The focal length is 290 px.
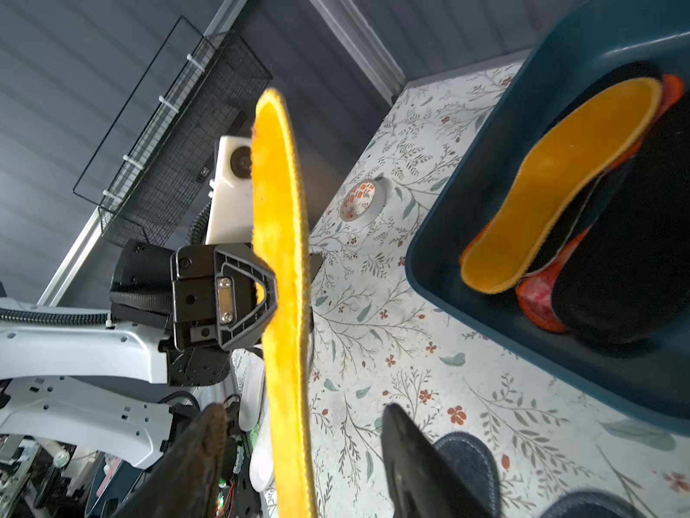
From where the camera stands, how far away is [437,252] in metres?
0.36

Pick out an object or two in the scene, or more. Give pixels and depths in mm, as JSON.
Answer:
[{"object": "orange-yellow insole", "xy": [563, 180], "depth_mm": 296}]

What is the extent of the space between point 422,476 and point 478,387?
0.868 feet

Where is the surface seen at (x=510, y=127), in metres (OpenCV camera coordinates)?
(0.186, -0.141, 0.362)

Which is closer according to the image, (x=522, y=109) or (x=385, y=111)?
(x=522, y=109)

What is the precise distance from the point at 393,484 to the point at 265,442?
42.9cm

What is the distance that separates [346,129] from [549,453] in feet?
2.18

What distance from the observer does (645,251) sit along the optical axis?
24.2 centimetres

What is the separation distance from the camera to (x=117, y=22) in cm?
45.3

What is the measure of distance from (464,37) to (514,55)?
102 mm

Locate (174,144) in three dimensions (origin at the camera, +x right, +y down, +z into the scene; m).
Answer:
(-0.344, -0.216, 0.539)

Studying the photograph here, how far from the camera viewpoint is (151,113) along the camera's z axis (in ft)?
1.68

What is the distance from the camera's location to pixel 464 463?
0.898 feet

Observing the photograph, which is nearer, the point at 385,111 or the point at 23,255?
the point at 23,255

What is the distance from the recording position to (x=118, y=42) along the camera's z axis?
461 millimetres

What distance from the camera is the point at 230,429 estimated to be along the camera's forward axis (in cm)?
51.3

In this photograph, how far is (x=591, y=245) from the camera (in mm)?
266

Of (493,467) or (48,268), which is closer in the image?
(493,467)
